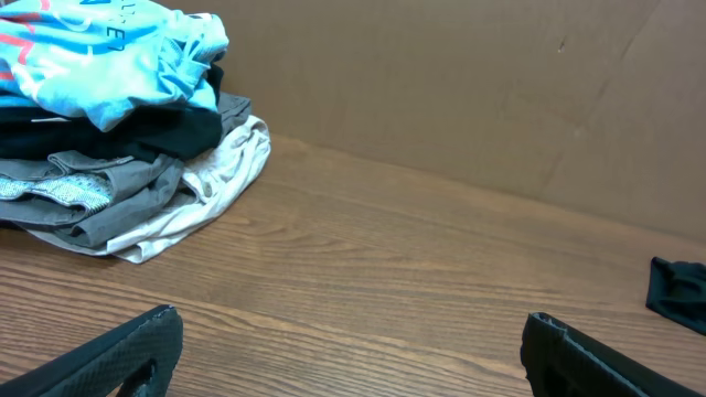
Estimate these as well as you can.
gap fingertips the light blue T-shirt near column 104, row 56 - 0.366 m
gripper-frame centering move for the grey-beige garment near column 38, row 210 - Left: 0.244 m / down: 0.056 m
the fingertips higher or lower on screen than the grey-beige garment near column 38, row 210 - Lower
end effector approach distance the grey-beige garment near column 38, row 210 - 0.171 m
